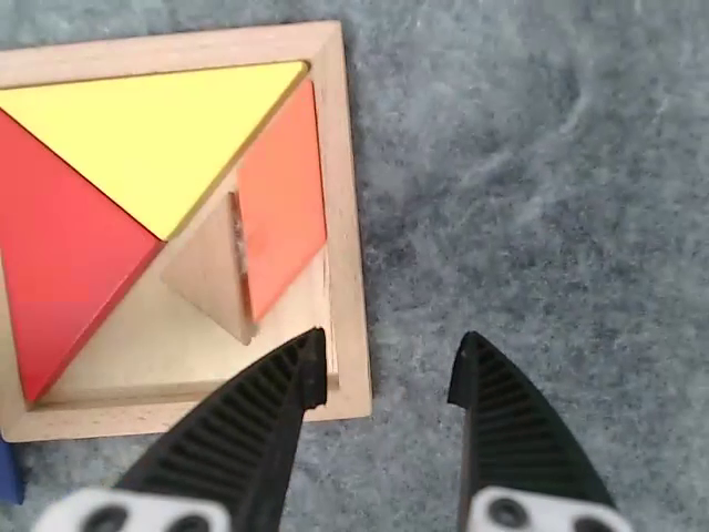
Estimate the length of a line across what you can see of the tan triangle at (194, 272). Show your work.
Real span ≈ 2.8 cm
Edge pixels: (162, 277), (246, 266)
Span in the image = √((246 − 162)² + (277 − 266)²) = 85 px
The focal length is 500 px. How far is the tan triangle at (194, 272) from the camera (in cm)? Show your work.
Distance from the camera = focal length × real span / span in the image = 500 × 2.8 / 85 = 16.5 cm
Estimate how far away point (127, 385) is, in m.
0.17
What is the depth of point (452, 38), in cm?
16.0
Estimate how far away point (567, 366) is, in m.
0.17
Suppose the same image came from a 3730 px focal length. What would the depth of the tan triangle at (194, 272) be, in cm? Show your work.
Distance from the camera = focal length × real span / span in the image = 3730 × 2.8 / 85 = 122.9 cm
